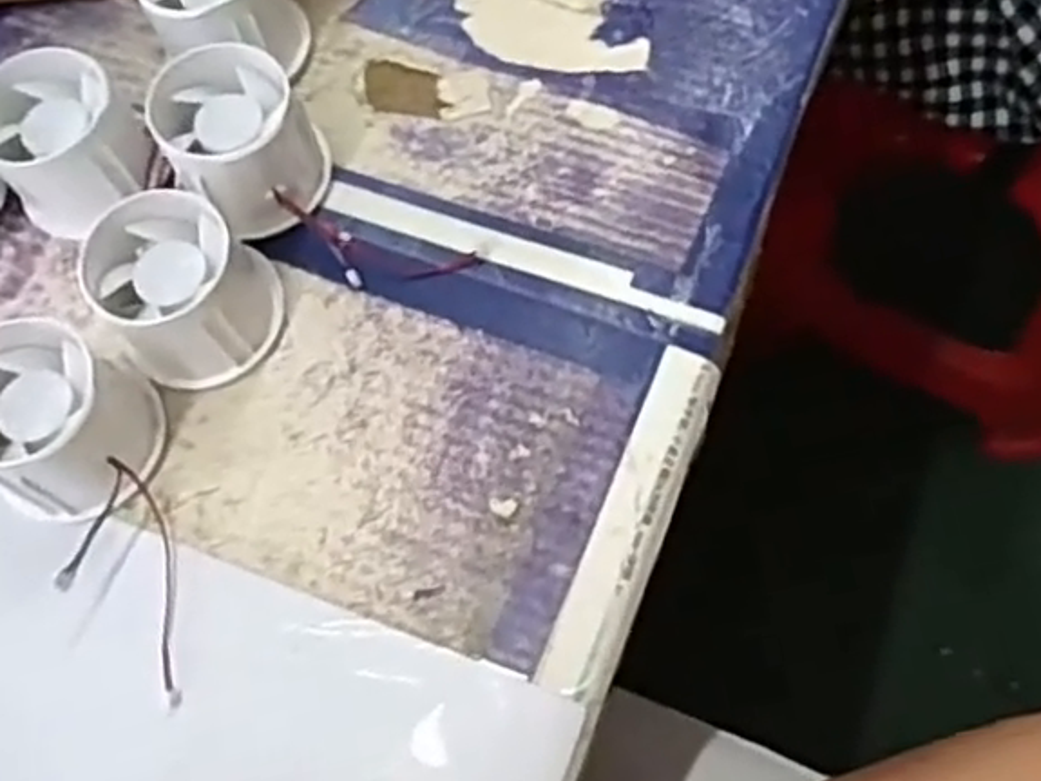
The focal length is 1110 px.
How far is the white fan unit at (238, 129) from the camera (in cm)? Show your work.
Edge pixels: (185, 51), (290, 228)
Actual span ≈ 7.6 cm
Span in pixels = sqrt((290 - 185)^2 + (228 - 51)^2) = 206 px
Distance = focal length * actual span / span in pixels = 1110 * 7.6 / 206 = 41.0 cm
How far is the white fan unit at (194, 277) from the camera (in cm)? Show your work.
Edge pixels: (105, 213), (257, 366)
Actual span ≈ 7.5 cm
Span in pixels = sqrt((257 - 105)^2 + (366 - 213)^2) = 216 px
Distance = focal length * actual span / span in pixels = 1110 * 7.5 / 216 = 38.5 cm
